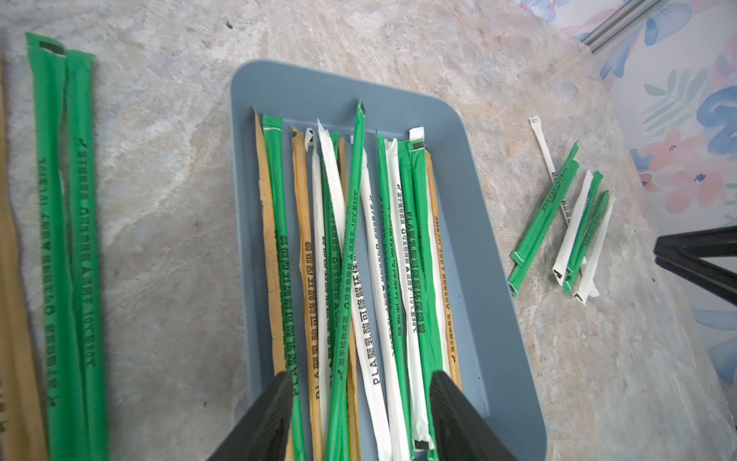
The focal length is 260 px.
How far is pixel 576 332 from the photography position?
0.957ft

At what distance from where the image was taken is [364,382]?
164 millimetres

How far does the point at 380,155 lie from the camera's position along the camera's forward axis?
0.217m

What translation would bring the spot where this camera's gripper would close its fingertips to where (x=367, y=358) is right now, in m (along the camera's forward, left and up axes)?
(0.073, -0.003, -0.025)

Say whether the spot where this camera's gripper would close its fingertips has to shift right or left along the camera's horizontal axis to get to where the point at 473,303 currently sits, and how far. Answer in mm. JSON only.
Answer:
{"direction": "right", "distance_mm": 94}

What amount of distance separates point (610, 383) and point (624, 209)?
0.283 meters

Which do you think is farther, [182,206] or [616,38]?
[616,38]

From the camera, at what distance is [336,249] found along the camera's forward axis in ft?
0.587

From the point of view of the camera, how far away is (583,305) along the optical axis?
1.017 ft

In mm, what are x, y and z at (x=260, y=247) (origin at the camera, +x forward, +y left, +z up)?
(168, 67, -9)

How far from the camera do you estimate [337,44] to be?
0.248m

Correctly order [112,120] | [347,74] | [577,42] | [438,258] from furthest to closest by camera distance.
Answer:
[577,42], [347,74], [438,258], [112,120]

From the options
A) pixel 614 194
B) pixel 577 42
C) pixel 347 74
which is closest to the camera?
pixel 347 74

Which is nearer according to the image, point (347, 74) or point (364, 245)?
point (364, 245)

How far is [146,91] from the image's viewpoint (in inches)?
6.54

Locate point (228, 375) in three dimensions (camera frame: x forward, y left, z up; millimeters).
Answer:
(146, 76, -75)

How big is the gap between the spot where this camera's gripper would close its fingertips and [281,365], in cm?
7.3

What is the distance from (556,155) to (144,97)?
0.474 m

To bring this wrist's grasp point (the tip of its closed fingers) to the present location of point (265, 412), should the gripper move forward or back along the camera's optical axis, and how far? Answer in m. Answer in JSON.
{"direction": "back", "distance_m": 0.023}

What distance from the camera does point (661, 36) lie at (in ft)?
1.674

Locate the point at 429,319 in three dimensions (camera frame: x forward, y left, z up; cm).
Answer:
(19.7, -5.0, -6.1)

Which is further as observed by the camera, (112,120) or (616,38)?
(616,38)

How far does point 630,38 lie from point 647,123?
0.179 meters

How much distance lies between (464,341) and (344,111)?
0.665 ft

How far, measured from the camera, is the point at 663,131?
50.9 cm

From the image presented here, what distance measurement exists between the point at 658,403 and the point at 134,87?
0.612m
